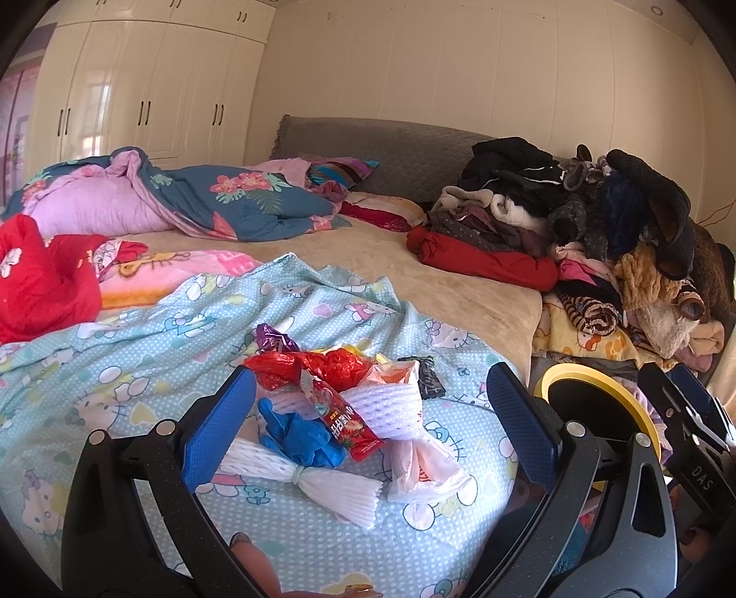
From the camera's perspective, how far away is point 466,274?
33.74 inches

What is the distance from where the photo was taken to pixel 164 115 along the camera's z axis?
1663 mm

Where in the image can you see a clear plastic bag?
(423, 465)

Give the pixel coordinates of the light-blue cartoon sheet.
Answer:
(115, 350)

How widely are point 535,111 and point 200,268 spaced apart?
6.153ft

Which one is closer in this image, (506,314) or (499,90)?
(506,314)

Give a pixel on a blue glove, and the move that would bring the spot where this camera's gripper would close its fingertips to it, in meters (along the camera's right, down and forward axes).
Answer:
(299, 437), offset (-0.054, 0.080, 0.069)

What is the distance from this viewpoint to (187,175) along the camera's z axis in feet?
2.774

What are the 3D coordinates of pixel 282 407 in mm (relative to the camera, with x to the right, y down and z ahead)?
(-78, 105, 236)

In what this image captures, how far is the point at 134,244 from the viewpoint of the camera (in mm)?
424

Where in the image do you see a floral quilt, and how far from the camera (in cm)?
[207, 193], 81.7 cm

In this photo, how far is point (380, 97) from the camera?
67.81 inches

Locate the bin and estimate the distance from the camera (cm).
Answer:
(598, 400), 37.0 cm

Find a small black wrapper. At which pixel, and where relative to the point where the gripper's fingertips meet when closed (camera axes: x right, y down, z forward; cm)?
(430, 380), offset (8.3, 7.9, 22.2)

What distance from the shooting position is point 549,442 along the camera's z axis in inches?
2.37

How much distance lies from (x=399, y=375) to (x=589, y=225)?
0.927 meters

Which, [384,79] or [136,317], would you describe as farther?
[384,79]

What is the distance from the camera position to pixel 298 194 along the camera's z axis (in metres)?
0.984

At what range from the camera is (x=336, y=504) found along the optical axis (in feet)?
0.578

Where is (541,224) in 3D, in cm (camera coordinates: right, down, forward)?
(65.3, -25.7, 90.1)

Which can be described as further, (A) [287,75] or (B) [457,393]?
(A) [287,75]

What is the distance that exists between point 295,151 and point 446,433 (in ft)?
7.178

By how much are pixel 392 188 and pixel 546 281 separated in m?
1.081
